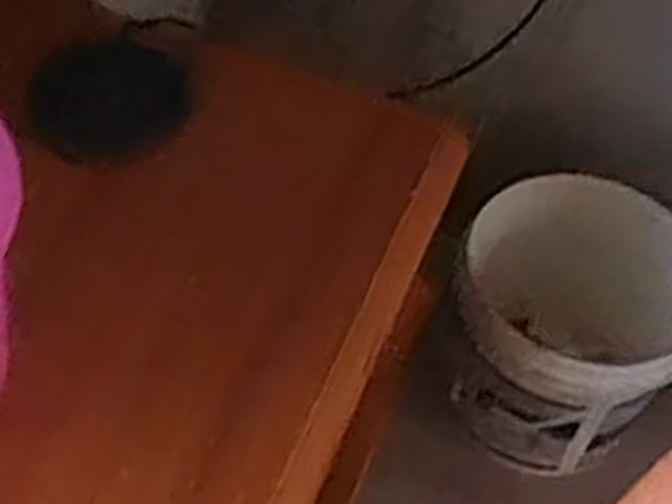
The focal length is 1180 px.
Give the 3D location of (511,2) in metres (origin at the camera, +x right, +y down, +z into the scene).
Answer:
(0.200, -0.286, 1.374)

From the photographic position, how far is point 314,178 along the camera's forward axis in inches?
43.95

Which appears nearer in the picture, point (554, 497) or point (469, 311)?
point (469, 311)

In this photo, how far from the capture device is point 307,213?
44.69 inches

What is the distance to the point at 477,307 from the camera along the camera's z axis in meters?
1.193

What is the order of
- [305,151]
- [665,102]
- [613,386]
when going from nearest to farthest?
1. [305,151]
2. [613,386]
3. [665,102]

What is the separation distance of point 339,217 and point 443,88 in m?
0.296

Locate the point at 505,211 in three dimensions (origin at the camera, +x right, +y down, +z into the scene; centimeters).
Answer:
(19.1, -4.6, 137.5)

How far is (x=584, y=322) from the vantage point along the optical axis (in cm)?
147.0

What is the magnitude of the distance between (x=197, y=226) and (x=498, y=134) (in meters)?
0.438

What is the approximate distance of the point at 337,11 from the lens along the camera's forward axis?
1.418m

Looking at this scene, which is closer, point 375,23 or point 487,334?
point 487,334

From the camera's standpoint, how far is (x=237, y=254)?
1.154 metres

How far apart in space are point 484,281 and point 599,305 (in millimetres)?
143

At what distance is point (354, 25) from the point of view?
143.9 centimetres

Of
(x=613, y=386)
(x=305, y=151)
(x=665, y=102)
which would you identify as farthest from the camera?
(x=665, y=102)

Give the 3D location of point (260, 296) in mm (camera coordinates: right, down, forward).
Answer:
(-75, 44, 1165)

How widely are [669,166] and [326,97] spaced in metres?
0.546

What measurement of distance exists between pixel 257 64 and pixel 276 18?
0.322 metres

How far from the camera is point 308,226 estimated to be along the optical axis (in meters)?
1.141

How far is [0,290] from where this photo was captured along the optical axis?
739 mm

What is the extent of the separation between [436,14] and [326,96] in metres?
0.344

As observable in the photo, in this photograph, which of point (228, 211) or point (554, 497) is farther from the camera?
point (554, 497)
